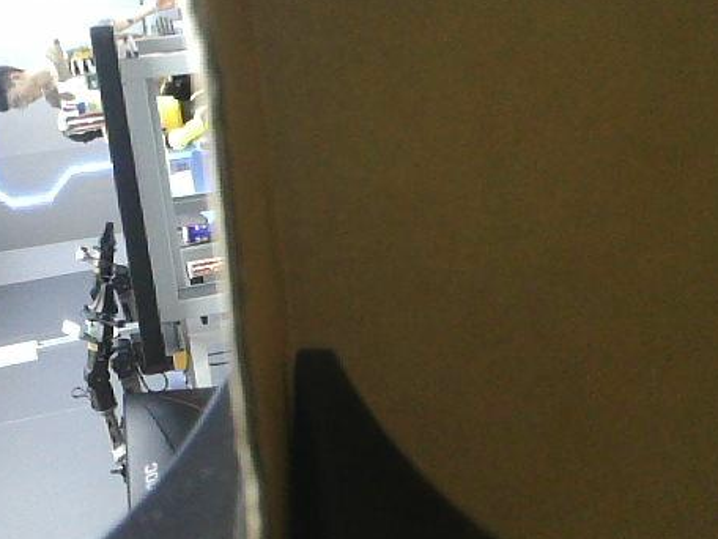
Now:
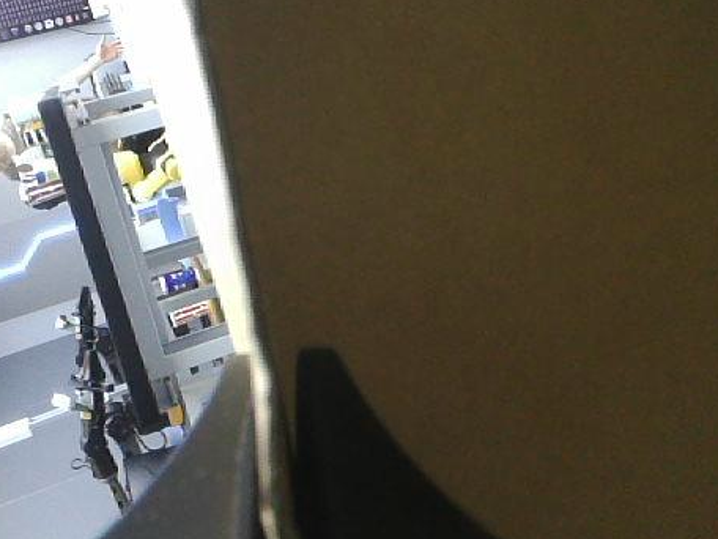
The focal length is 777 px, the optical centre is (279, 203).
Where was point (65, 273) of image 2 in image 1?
[91, 210]
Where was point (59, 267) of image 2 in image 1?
[86, 203]
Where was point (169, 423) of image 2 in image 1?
[173, 367]
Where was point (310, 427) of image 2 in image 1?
on the gripper
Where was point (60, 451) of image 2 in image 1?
[63, 378]
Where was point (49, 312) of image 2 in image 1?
[71, 245]
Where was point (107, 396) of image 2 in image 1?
[117, 331]
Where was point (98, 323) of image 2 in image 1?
[117, 260]
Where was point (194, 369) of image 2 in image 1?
[204, 318]
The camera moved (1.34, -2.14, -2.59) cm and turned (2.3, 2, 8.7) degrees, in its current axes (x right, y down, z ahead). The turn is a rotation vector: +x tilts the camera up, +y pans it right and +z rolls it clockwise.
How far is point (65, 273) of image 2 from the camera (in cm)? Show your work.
In image 1: (91, 210)
Lens distortion: small
With the camera's turn undone = (91, 210) rotated by (-2.3, -2, -8.7) degrees = (67, 272)
Shift in x = 67 - 65 = 2 px, too small to triangulate
Depth ≈ 671.9 cm
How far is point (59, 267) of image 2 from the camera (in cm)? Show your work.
In image 1: (86, 203)
Lens distortion: small
With the camera's turn undone = (86, 203) rotated by (-2.3, -2, -8.7) degrees = (61, 266)
Shift in x = 61 - 59 = 2 px, too small to triangulate
Depth ≈ 669.1 cm
